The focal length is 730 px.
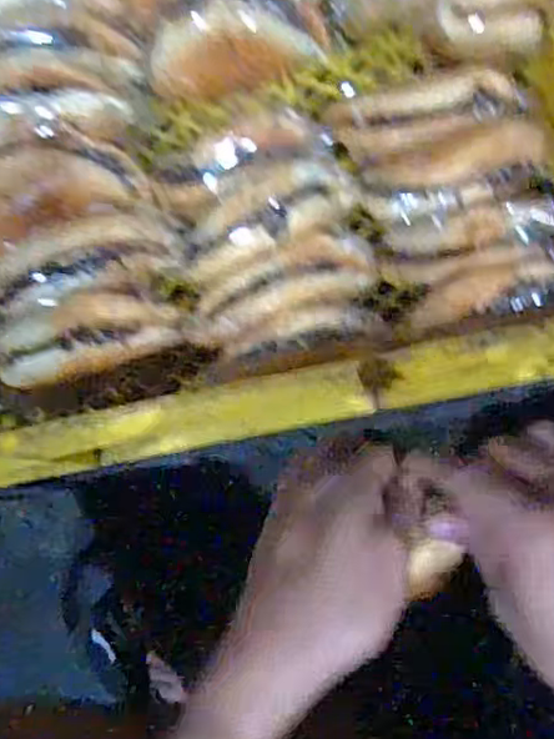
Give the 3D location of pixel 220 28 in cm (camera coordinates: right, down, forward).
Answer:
(-4.1, -26.5, 62.4)

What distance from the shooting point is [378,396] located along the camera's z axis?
57.3cm

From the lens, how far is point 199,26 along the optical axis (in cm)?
61.8

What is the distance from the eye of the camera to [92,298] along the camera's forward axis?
0.562 metres

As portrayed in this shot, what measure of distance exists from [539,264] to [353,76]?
0.255 m

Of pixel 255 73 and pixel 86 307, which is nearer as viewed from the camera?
pixel 86 307

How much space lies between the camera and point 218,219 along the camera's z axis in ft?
1.862

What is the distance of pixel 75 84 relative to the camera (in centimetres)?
59.9

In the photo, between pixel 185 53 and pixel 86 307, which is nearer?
pixel 86 307

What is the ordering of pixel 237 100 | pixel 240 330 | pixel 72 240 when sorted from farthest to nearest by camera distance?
1. pixel 237 100
2. pixel 72 240
3. pixel 240 330

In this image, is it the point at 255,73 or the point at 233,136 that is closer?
the point at 233,136

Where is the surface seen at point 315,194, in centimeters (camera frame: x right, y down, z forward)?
(2.9, -12.4, 54.7)

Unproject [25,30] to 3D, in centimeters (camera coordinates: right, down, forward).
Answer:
(-18.3, -24.7, 60.2)

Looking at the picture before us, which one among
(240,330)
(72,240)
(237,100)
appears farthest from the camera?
(237,100)

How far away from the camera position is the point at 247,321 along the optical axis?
0.546m

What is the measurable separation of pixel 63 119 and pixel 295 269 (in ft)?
0.696

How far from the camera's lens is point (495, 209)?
0.525 m

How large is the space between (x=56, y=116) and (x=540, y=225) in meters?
0.367

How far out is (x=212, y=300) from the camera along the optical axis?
21.54 inches

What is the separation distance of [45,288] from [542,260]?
1.223 ft

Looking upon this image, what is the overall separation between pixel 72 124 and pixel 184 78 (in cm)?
10.4

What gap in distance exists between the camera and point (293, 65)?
25.53 inches

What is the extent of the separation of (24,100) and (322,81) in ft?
0.781
